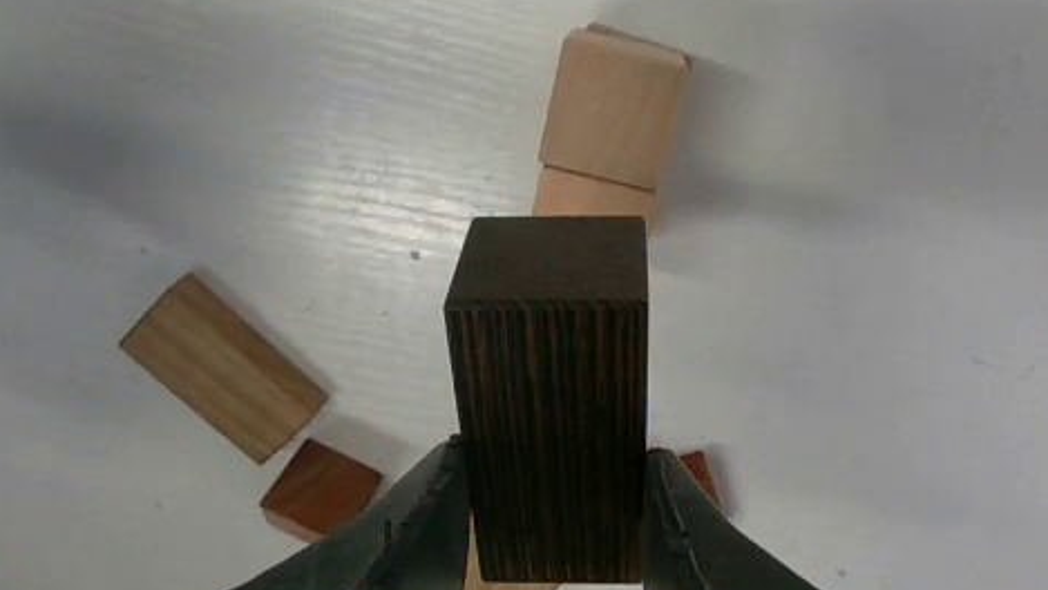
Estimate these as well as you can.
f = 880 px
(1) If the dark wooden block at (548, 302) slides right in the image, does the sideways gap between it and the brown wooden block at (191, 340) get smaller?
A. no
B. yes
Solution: A. no
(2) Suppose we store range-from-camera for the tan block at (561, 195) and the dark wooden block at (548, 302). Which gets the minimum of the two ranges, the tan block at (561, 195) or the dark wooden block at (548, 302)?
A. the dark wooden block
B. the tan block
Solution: A. the dark wooden block
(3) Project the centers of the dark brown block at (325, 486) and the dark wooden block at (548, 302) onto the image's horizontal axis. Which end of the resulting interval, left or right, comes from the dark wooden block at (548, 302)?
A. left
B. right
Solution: B. right
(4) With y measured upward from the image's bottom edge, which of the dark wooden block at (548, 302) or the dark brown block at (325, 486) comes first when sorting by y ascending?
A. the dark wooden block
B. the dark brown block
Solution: B. the dark brown block
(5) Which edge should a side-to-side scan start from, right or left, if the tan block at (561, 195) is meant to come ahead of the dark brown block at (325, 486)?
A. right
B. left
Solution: A. right
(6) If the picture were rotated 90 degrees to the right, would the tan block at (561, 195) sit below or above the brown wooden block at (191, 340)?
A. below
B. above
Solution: A. below
